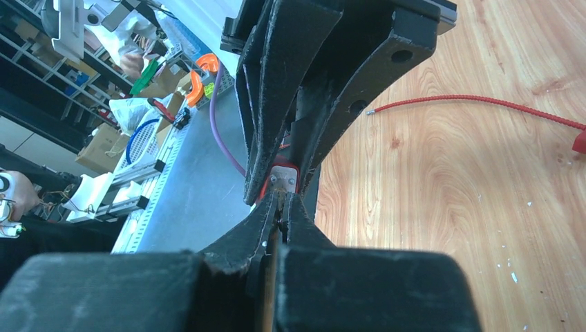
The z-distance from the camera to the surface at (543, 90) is 12.5 inches.
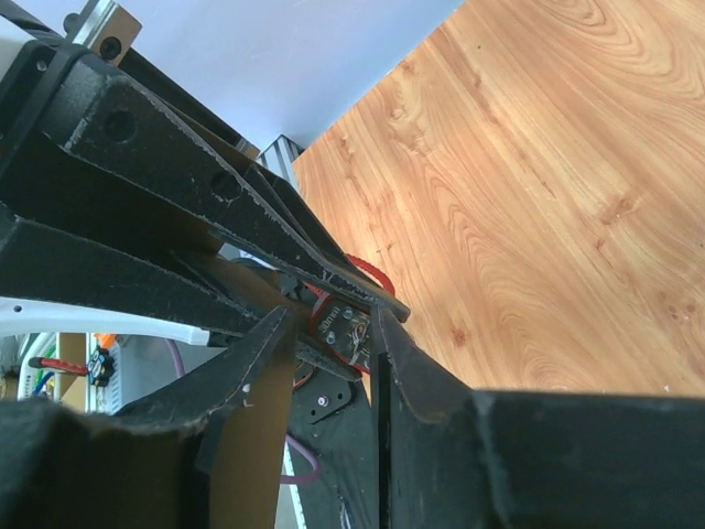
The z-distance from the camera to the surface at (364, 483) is 17.9 inches.
